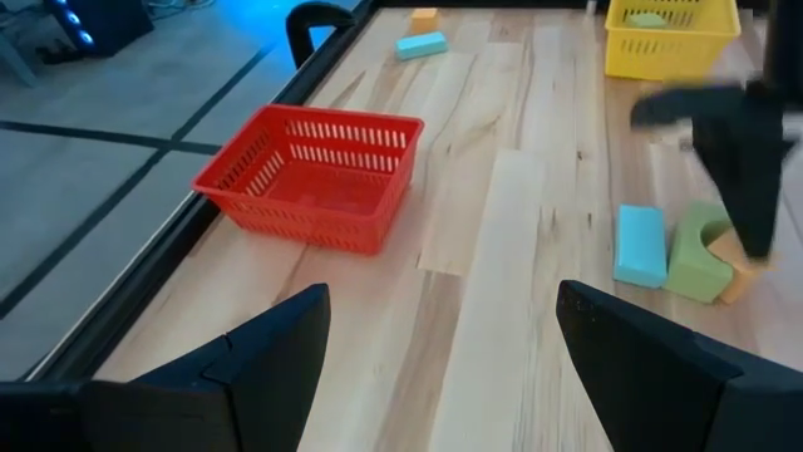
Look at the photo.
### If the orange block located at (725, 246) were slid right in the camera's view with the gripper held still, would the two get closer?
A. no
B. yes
A

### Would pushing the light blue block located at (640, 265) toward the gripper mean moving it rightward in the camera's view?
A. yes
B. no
B

